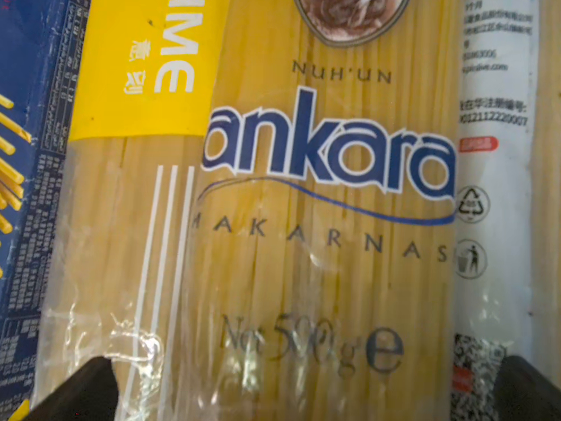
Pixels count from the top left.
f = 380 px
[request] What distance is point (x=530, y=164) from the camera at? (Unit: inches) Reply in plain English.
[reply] That's 4.3 inches.
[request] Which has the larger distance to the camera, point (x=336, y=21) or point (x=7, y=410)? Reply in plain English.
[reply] Point (x=7, y=410), I'd say.
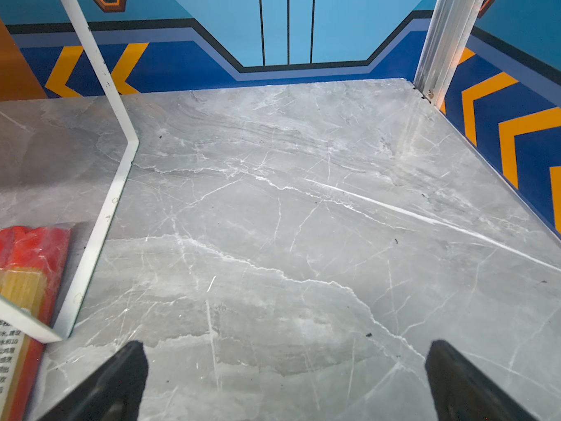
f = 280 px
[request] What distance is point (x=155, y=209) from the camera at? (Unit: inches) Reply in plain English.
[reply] That's 10.0 inches.
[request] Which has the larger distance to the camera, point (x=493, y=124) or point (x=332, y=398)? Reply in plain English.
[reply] Point (x=493, y=124), I'd say.
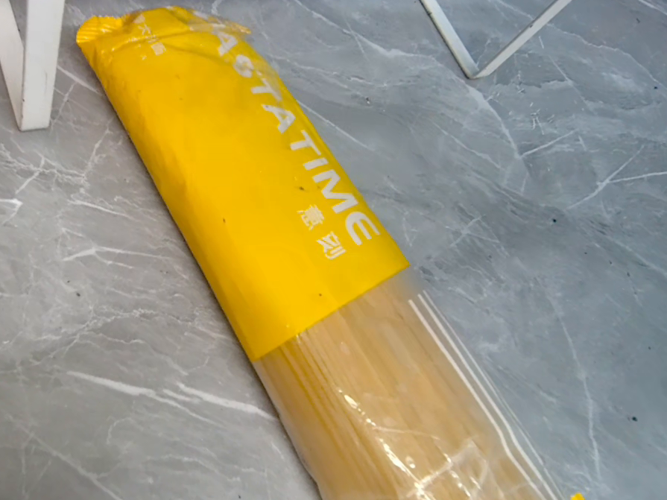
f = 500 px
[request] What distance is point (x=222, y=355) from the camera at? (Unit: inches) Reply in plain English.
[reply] That's 7.7 inches.
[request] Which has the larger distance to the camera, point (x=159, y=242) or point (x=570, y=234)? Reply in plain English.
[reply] Point (x=570, y=234), I'd say.
